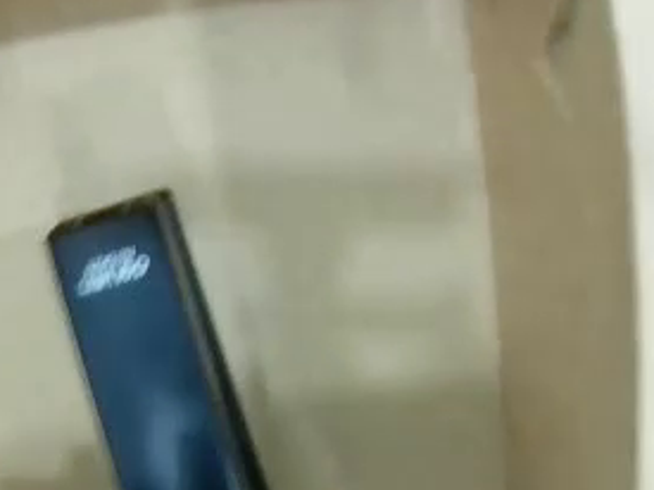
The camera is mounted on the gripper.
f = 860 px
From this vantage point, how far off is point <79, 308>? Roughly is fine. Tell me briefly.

Point <79, 308> is at a depth of 19 centimeters.

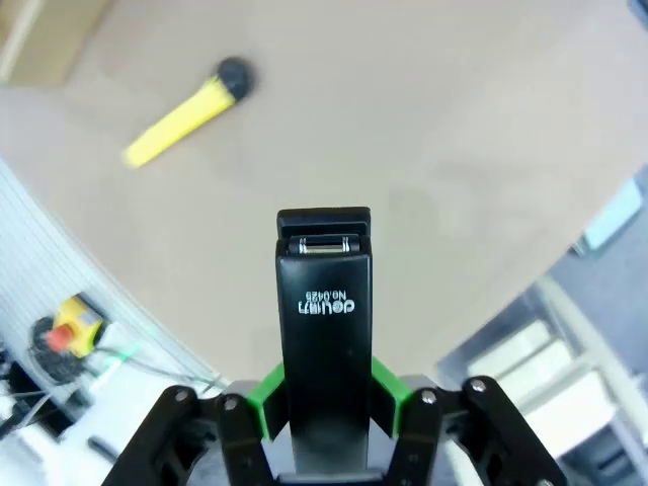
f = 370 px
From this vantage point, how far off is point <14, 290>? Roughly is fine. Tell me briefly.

Point <14, 290> is at a depth of 59 centimeters.

